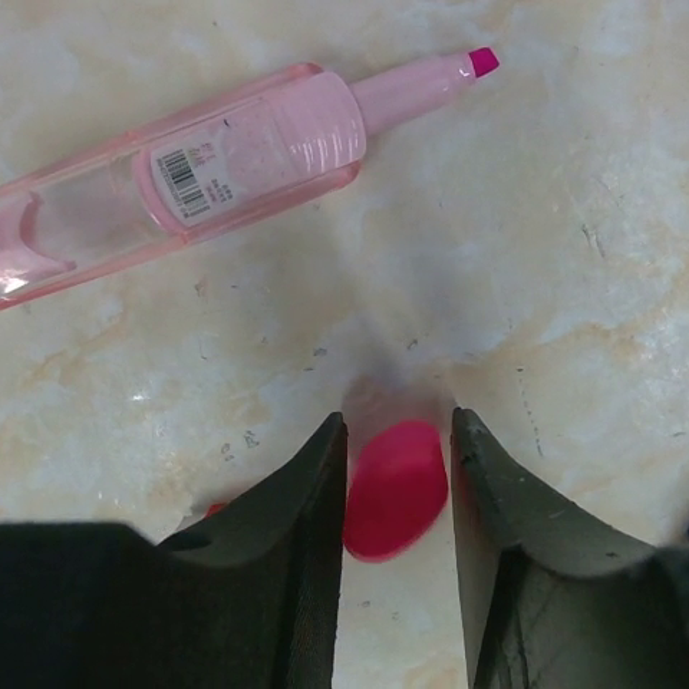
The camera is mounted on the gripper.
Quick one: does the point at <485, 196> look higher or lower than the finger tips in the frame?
Higher.

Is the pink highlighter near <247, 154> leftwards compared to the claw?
Yes.

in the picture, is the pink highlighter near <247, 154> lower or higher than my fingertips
Higher.

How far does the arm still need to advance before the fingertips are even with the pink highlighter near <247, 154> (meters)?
0.030

